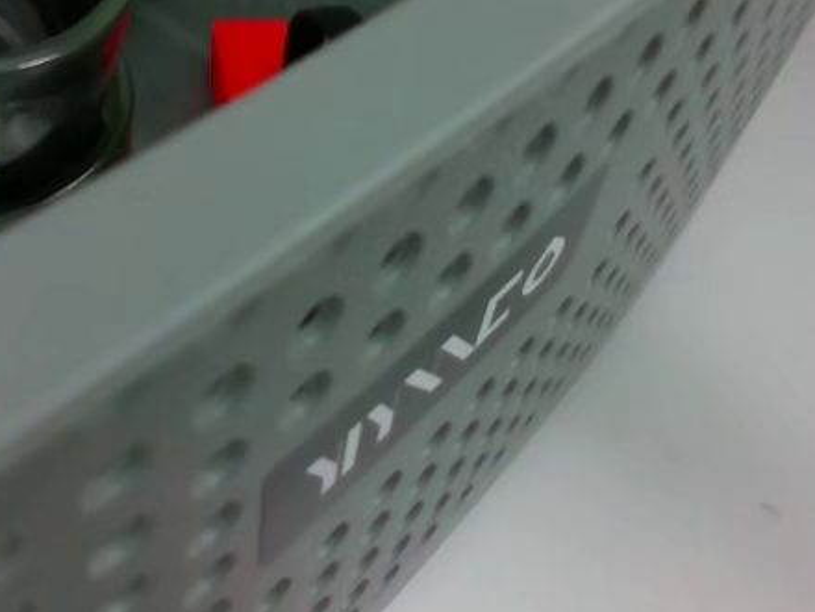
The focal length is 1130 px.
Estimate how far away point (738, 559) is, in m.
0.229
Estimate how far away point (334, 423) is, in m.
0.108
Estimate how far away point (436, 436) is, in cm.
14.6
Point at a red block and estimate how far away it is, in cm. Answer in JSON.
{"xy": [249, 45], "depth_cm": 27.8}
